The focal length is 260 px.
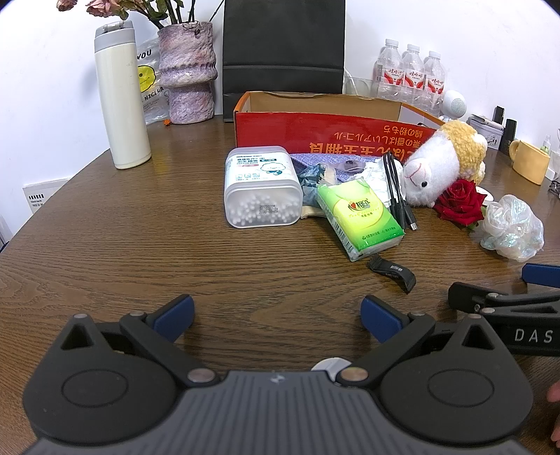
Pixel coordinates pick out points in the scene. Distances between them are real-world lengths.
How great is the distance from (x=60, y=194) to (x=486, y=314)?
0.476m

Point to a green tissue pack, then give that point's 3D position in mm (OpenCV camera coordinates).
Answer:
[360,216], at (61, -14, 190)

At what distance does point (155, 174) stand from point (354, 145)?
0.259 meters

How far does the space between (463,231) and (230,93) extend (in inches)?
19.35

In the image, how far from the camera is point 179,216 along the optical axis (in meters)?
0.235

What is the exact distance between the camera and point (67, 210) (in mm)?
251

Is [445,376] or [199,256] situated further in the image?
[199,256]

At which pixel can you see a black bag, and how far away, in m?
[284, 46], 0.428 m

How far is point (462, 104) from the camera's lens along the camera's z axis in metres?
0.499

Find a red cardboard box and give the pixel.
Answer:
(335, 130)

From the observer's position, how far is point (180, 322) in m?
0.119

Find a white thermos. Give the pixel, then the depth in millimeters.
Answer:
(120, 97), 271 millimeters

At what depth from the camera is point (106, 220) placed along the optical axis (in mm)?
232

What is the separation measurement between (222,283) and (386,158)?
0.193 metres

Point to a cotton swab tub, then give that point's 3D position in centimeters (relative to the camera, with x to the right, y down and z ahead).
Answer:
[263, 189], at (-1.3, -3.5, 20.3)

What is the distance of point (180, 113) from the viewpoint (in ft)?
1.680

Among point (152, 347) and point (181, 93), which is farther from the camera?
point (181, 93)

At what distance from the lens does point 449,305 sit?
0.152 m

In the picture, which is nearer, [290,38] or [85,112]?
[290,38]

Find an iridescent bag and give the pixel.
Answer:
[511,227]

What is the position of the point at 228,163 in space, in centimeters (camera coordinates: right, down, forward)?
(-4.7, -6.6, 23.2)

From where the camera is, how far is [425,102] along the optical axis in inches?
21.12

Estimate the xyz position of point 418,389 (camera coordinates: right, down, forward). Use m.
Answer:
(0.034, 0.037, 0.049)
